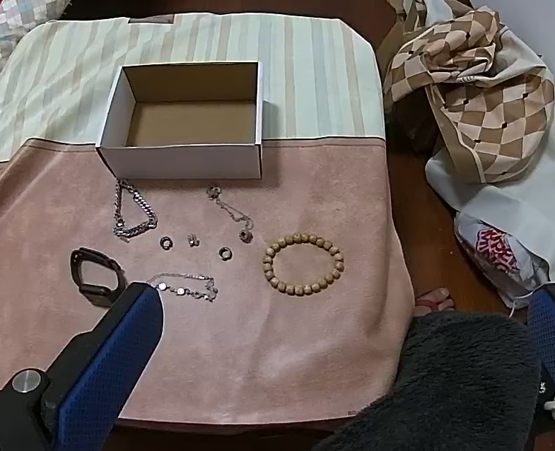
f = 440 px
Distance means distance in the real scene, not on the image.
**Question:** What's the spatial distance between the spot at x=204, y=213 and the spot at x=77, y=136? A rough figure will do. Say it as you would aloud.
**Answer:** Twenty-one centimetres.

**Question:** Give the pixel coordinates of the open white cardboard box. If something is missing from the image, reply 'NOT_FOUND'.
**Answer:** x=187, y=120

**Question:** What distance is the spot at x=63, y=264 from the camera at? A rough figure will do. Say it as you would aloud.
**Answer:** Forty-six centimetres.

